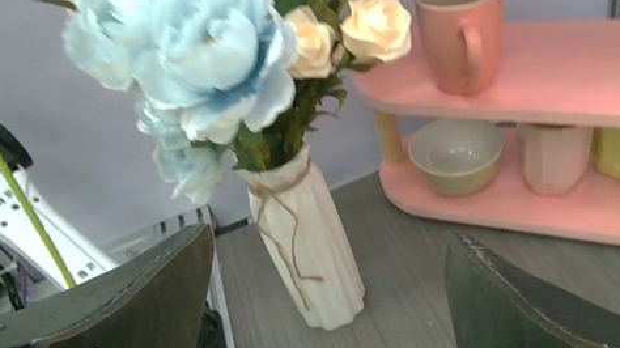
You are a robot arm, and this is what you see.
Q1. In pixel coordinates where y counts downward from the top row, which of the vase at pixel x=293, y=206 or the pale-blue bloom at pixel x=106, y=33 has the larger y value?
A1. the vase

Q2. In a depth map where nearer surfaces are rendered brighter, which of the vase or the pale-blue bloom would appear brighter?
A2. the pale-blue bloom

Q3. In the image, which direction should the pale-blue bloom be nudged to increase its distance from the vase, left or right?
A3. left

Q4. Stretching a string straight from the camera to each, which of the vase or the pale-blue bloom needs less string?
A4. the pale-blue bloom

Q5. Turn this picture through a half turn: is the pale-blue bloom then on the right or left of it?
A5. right

